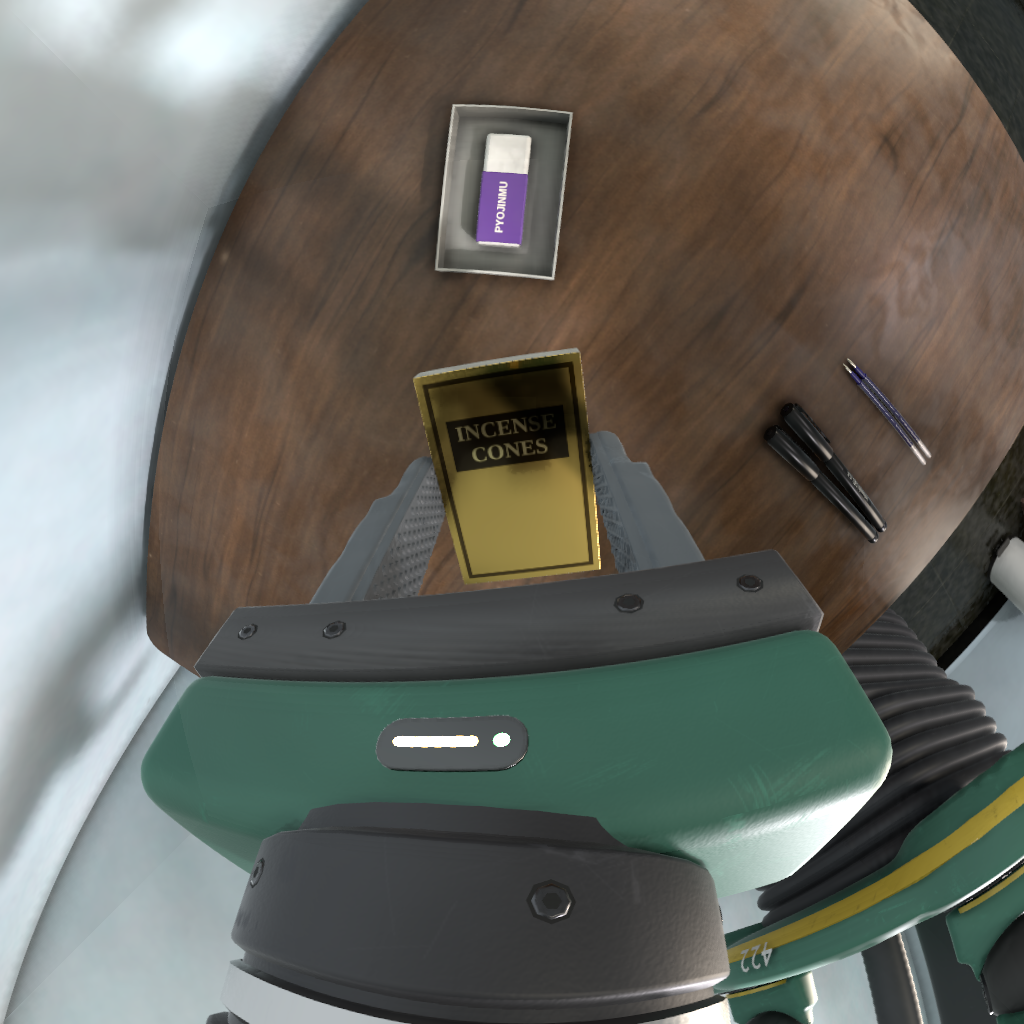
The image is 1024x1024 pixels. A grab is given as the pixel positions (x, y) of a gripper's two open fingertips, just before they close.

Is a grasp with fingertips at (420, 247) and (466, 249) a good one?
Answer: No

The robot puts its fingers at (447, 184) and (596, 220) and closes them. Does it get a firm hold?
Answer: No

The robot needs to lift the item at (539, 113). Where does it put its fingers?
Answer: [[425, 188], [472, 189]]

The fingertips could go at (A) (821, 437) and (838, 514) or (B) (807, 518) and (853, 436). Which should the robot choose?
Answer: B

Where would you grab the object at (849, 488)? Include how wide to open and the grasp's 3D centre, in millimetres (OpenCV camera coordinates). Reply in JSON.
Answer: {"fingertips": [[813, 506], [853, 455]], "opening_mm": 47, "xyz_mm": [224, -21, 257]}

